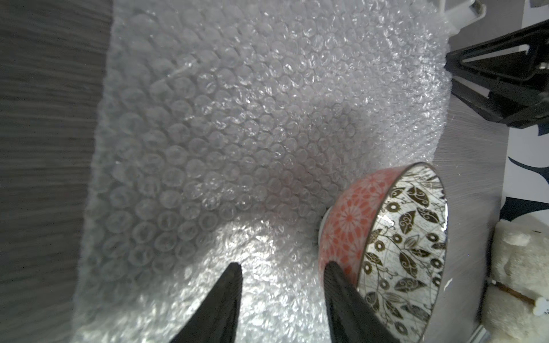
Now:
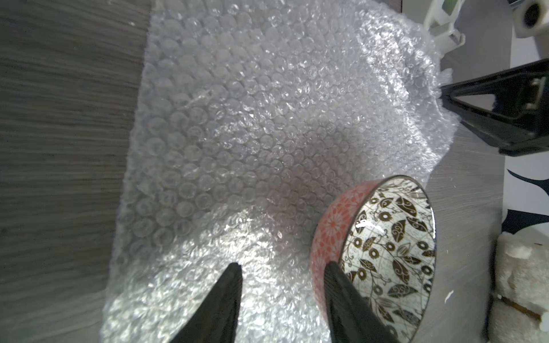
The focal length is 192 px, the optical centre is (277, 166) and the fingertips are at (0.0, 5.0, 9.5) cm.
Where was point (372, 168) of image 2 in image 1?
[379, 155]
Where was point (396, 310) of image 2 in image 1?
[404, 305]
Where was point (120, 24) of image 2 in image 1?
out of view
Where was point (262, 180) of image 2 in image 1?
[261, 167]
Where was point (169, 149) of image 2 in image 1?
[149, 127]
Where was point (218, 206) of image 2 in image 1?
[211, 196]
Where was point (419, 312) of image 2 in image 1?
[428, 307]
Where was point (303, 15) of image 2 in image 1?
out of view
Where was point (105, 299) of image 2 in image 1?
[75, 308]
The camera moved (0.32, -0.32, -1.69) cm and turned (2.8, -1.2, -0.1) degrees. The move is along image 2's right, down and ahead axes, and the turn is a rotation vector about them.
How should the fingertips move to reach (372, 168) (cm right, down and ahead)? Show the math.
In image 1: (379, 155)
Lens distortion: small
Without the rotation = (379, 155) rotated by (-2.8, 1.2, 0.1) degrees = (384, 165)
Shift in x = 384 - 372 = 12 px
Pixels from centre = 384 - 277 = 107 px
Depth = (focal length × move right - pixels from centre × move ahead) / shift = (192 × 0.32 - 107 × (-1.69)) / 12 = (61.44 - (-180.83)) / 12 = 242.27 / 12 = 20.2 cm
Right of the camera = (x - centre x) × depth / focal length = (372 - 277) × 20.2 / 192 = 10.0 cm
Down from the camera = (y - centre y) × depth / focal length = (168 - 166) × 20.2 / 192 = 0.2 cm
From the fingertips = (right, down, depth) - fingertips = (10.0, 0.2, 20.2) - (0.0, 5.0, 9.5) = (10.0, -4.8, 10.7) cm
Would the fingertips close on that exact spot? no
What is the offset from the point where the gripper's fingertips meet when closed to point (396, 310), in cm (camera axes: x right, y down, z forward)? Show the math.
In image 1: (404, 305)
Lens distortion: small
Without the rotation = (404, 305) rotated by (-2.8, 1.2, 0.1) degrees = (415, 322)
Shift in x = 415 - 396 = 19 px
Pixels from centre = 415 - 277 = 138 px
Depth = (focal length × move right - pixels from centre × move ahead) / shift = (192 × 0.32 - 138 × (-1.69)) / 19 = (61.44 - (-233.22)) / 19 = 294.66 / 19 = 15.5 cm
Right of the camera ≈ 9.6 cm
Down from the camera ≈ 10.9 cm
From the fingertips = (right, down, depth) - fingertips = (9.6, 10.9, 15.5) - (0.0, 5.0, 9.5) = (9.6, 5.9, 6.0) cm
Would the fingertips close on that exact spot? no
